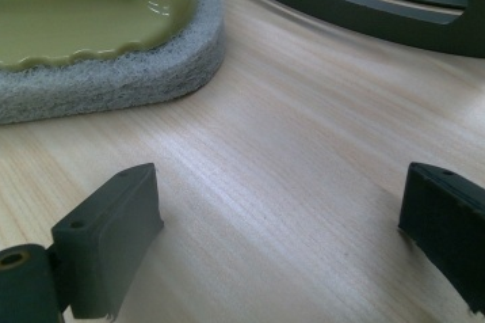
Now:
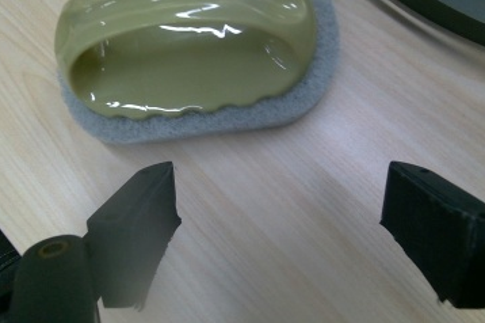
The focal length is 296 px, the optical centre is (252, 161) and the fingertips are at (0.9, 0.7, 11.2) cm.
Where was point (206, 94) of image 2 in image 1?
[57, 43]
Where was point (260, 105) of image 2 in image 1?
[126, 56]
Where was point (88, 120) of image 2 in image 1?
out of view
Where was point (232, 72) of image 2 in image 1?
[92, 16]
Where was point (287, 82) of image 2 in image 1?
[160, 28]
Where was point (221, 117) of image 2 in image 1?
[75, 70]
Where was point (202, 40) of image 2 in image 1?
out of view
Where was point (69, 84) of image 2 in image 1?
out of view
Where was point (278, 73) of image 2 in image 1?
[149, 18]
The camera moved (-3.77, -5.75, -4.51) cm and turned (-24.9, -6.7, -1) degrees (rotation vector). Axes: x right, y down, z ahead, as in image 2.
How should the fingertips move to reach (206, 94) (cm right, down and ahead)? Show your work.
Match in image 1: (57, 43)
Lens distortion: small
Corrected for the turn = (57, 43) rotated by (24.9, 6.7, 1) degrees = (53, -136)
Disparity in y = -136 - 94 = -230 px
Pixels from centre = -136 - 161 = -297 px
Depth = (focal length · move down - pixels from centre · move ahead) / disparity = (296 · (-5.75) - (-297) · (-4.51)) / (-230) = (-1702 - 1339.47) / (-230) = -3041.47 / (-230) = 13.2 cm
Right of the camera = (x - centre x) · depth / focal length = (206 - 252) · 13.2 / 296 = -2.1 cm
Down from the camera = (y - centre y) · depth / focal length = (94 - 161) · 13.2 / 296 = -3.0 cm
Offset = (right, down, depth) - fingertips = (-2.1, -3.0, 13.2) - (0.9, 0.7, 11.2) = (-3.0, -3.7, 2.0) cm
Would the fingertips close on that exact spot? no
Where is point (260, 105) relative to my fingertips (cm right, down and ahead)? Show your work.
Match in image 1: (126, 56)
Lens distortion: small
Corrected for the turn = (126, 56) rotated by (24.9, 6.7, 1) degrees = (137, -121)
Disparity in y = -121 - 105 = -226 px
Pixels from centre = -121 - 161 = -282 px
Depth = (focal length · move down - pixels from centre · move ahead) / disparity = (296 · (-5.75) - (-282) · (-4.51)) / (-226) = (-1702 - 1271.82) / (-226) = -2973.82 / (-226) = 13.2 cm
Right of the camera = (x - centre x) · depth / focal length = (260 - 252) · 13.2 / 296 = 0.4 cm
Down from the camera = (y - centre y) · depth / focal length = (105 - 161) · 13.2 / 296 = -2.5 cm
Offset = (right, down, depth) - fingertips = (0.4, -2.5, 13.2) - (0.9, 0.7, 11.2) = (-0.5, -3.2, 2.0) cm
Would the fingertips close on that exact spot? no
